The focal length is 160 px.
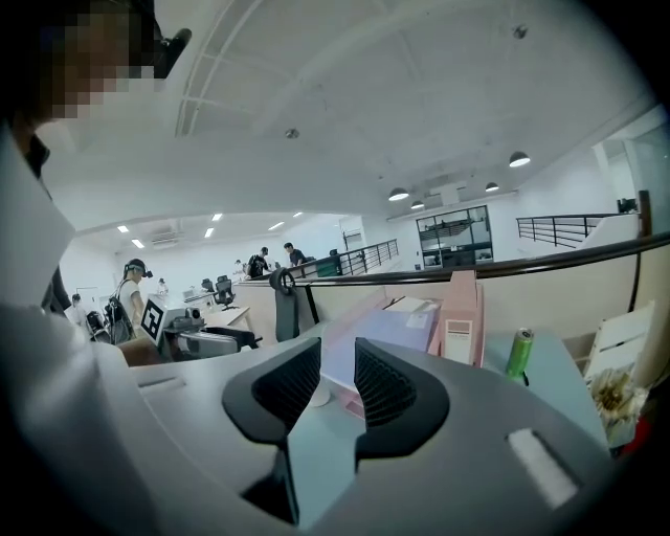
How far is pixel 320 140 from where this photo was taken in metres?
2.79

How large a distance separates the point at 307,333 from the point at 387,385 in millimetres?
887

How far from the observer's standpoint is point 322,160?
3.34 meters

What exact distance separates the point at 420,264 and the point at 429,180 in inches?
138.31

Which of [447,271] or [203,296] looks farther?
[203,296]

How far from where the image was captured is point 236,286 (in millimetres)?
2093

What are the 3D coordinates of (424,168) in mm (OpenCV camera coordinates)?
(2806, -3005, 4197)

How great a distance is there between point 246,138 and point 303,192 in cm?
153.7

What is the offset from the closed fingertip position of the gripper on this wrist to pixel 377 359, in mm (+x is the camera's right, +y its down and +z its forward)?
(30, 2, -28)

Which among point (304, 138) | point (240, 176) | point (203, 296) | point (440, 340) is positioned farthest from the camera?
point (203, 296)

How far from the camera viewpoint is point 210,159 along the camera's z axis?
186.3 centimetres

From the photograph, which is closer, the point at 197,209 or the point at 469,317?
the point at 469,317

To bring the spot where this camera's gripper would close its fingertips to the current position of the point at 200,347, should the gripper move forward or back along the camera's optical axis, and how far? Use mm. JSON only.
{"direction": "forward", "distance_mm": 65}

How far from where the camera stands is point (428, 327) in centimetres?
32.0

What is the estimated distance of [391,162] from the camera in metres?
3.87

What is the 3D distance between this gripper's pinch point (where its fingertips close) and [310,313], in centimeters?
104.8

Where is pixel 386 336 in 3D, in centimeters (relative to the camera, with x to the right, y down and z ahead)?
(11.6, 17.1, 33.4)

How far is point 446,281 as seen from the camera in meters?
0.57

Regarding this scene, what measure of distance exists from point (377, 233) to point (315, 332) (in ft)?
18.03

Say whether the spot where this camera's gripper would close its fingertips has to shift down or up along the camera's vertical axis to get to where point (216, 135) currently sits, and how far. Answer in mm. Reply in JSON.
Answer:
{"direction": "up", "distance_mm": 2135}

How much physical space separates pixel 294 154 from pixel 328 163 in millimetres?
915

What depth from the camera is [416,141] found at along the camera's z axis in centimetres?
308.7

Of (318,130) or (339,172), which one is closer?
(318,130)

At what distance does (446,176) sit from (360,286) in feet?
20.66

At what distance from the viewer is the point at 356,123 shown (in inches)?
97.09

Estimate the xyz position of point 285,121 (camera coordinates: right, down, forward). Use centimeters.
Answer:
(-89.3, -245.8, 214.3)

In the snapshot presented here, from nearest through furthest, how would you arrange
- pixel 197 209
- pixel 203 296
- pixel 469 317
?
pixel 469 317 < pixel 197 209 < pixel 203 296
